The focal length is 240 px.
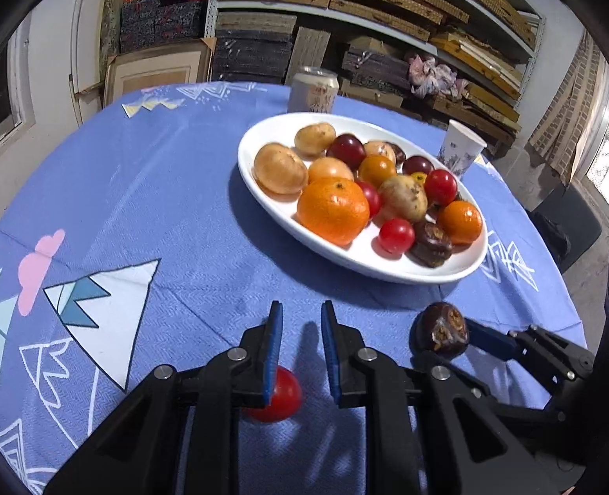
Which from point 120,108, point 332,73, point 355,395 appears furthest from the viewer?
point 120,108

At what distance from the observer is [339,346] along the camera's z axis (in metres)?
0.086

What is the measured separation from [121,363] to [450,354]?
7.89 inches

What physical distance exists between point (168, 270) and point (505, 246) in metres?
0.383

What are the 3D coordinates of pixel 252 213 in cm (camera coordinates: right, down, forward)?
(-4.2, -2.7, 18.8)

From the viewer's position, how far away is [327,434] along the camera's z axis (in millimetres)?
99

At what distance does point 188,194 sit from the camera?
189 millimetres

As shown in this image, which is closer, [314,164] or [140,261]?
[140,261]

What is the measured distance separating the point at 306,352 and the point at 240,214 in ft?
0.378

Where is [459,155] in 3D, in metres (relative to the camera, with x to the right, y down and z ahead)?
(0.241, -0.144, 0.300)

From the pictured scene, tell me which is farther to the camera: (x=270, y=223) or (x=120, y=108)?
(x=120, y=108)

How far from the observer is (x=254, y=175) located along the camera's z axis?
178 millimetres

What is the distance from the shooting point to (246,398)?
0.202ft

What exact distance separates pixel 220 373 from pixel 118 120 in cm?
42.4

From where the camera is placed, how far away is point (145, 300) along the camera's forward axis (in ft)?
0.410

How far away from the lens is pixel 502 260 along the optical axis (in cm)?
22.5

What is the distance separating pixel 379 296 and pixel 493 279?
157mm

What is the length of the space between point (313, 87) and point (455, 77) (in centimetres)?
131.7

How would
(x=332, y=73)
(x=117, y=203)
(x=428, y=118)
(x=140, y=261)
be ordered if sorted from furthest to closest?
(x=428, y=118), (x=332, y=73), (x=117, y=203), (x=140, y=261)

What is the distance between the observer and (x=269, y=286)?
0.494 feet

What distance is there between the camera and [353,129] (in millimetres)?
291

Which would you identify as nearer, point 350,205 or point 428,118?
point 350,205

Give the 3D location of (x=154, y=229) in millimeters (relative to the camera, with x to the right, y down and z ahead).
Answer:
(-115, -14, 160)
